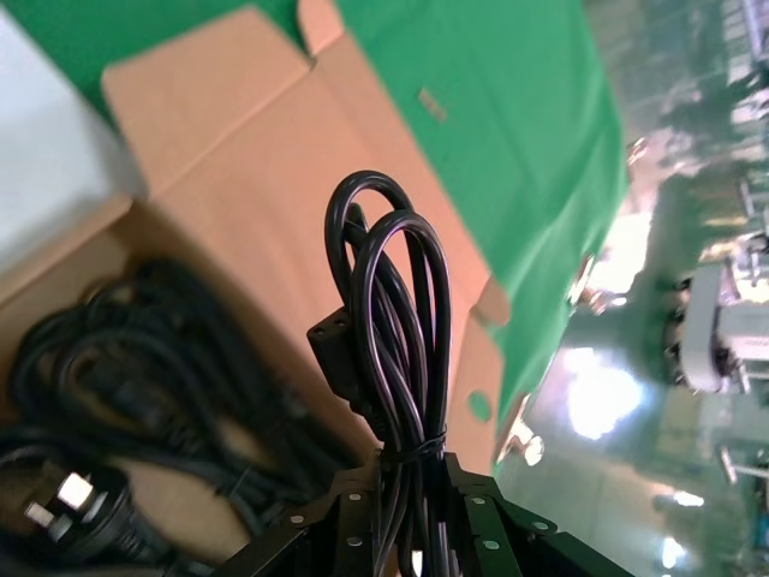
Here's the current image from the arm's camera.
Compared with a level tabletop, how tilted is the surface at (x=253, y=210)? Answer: 18 degrees
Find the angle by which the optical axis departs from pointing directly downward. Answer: 43 degrees
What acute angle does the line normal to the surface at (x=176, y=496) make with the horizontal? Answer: 80 degrees
